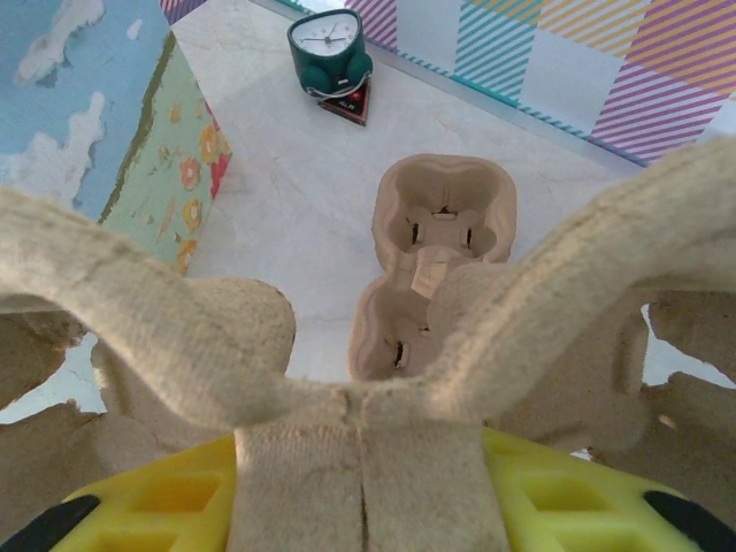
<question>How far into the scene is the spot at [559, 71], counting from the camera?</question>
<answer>45.0 centimeters.</answer>
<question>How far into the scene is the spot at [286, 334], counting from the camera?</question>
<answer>8.5 centimeters.</answer>
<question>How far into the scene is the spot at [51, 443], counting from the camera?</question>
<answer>9.7 centimeters.</answer>
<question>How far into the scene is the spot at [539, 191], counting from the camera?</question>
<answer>43.8 centimeters.</answer>
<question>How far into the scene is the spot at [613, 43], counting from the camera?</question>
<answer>39.7 centimeters.</answer>
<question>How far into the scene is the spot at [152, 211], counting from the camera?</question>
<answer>37.2 centimeters.</answer>
